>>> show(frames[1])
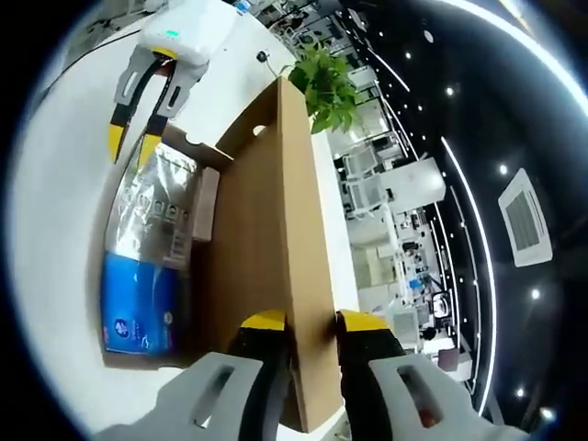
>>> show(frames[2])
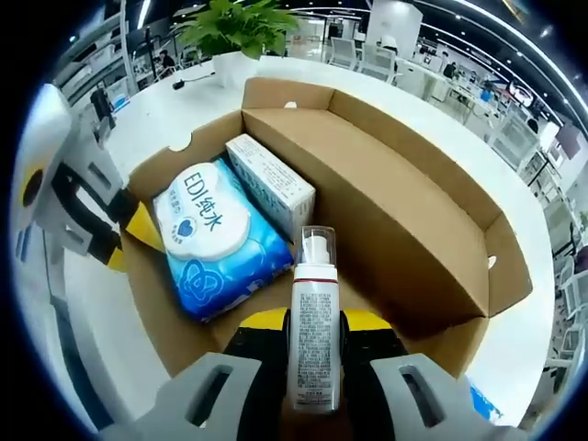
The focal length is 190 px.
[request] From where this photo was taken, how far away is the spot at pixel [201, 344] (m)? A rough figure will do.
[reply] 0.1m
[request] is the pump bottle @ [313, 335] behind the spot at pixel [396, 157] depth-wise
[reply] Nope
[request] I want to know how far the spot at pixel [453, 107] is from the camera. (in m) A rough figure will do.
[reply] 2.5m
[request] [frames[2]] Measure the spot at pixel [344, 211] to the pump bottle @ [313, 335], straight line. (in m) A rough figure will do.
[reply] 0.1m
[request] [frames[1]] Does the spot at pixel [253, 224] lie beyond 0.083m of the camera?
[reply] Yep
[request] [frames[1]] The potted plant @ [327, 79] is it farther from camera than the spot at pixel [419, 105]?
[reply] Nope
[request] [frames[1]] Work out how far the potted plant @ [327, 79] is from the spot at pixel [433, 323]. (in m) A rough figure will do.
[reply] 3.4m
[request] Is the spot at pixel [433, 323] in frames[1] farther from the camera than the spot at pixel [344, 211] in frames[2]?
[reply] Yep
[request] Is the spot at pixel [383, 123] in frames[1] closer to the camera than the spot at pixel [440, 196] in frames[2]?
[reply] Nope
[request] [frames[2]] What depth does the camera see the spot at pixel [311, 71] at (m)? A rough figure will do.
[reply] 0.6m
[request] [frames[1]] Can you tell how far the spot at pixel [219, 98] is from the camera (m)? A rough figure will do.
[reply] 0.4m
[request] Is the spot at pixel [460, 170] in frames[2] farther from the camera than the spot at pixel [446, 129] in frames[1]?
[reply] Nope
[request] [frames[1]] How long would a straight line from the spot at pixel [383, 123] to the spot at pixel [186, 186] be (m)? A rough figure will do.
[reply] 6.2m
